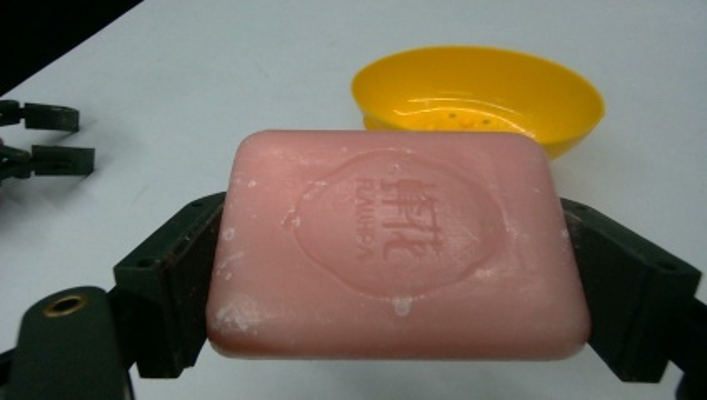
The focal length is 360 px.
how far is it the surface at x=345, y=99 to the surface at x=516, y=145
about 22.5 centimetres
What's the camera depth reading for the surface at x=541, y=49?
about 27.9 centimetres
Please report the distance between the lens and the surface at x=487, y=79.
about 20.8 centimetres
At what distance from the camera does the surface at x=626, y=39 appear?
about 26.6 centimetres
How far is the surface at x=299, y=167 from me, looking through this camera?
about 8.0 centimetres
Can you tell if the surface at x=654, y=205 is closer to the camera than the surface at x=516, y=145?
nope
